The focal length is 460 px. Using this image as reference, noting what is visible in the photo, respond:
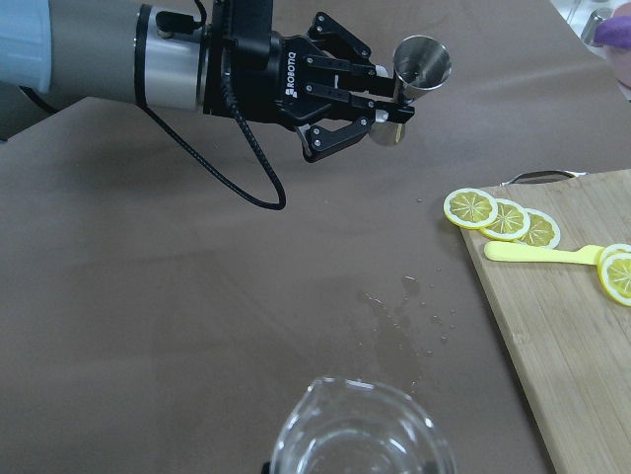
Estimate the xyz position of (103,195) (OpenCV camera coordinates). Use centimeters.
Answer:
(-26.3, -5.0, 56.2)

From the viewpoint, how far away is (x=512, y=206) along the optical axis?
1.684 feet

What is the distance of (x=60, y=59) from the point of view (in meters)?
0.326

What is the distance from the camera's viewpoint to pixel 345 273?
0.496m

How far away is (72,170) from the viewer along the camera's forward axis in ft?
1.922

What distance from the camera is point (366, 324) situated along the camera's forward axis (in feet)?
1.516

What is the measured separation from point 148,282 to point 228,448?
19.5cm

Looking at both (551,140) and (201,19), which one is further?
(551,140)

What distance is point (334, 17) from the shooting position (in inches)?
30.88

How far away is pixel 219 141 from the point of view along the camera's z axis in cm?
61.4

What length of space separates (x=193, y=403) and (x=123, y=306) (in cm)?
13.2

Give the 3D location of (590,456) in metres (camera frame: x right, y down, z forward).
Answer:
(0.226, 0.183, 0.375)

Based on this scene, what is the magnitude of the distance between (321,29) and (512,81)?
394 millimetres

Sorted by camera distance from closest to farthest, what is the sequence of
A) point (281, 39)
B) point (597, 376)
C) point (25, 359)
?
point (281, 39) < point (597, 376) < point (25, 359)

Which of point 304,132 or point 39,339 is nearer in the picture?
point 304,132

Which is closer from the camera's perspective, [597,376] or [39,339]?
[597,376]

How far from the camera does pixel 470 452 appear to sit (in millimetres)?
393

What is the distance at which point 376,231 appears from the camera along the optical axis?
0.527m

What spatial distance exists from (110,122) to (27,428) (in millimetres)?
403

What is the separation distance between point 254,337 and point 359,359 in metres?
0.106

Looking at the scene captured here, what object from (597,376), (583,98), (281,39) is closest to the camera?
(281,39)

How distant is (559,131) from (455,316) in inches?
12.87

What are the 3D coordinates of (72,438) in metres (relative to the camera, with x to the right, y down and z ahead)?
(-0.216, 0.180, 0.403)
